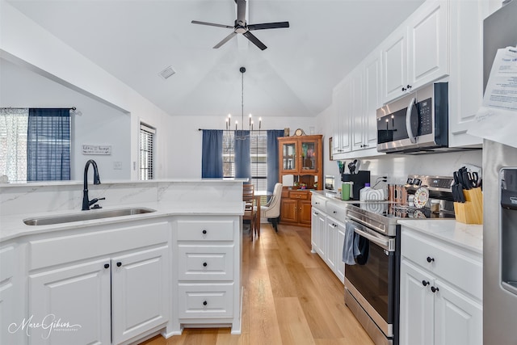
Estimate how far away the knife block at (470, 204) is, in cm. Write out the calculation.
Edges: (473, 187), (473, 224)
Actual size ≈ 21.1 cm
Size in the image = 224 − 187 = 37 px
Focal length ≈ 240 px
Distance = focal length × actual size / size in the image = 240 × 21.1 / 37 = 136.9 cm
